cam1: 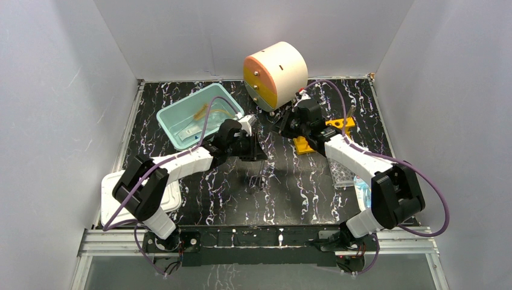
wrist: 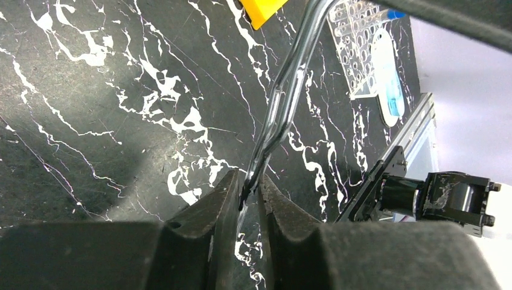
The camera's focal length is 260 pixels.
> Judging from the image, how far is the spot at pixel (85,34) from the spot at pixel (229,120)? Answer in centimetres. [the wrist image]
approx. 12.6 cm
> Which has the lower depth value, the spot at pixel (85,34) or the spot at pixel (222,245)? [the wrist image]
the spot at pixel (222,245)
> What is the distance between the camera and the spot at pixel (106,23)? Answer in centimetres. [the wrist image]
approx. 17.5 cm
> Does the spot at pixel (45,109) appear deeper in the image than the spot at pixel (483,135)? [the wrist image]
no
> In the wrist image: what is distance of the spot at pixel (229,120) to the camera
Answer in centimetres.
approx. 24.6 cm
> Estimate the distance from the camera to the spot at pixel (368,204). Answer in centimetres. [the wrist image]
approx. 42.6 cm
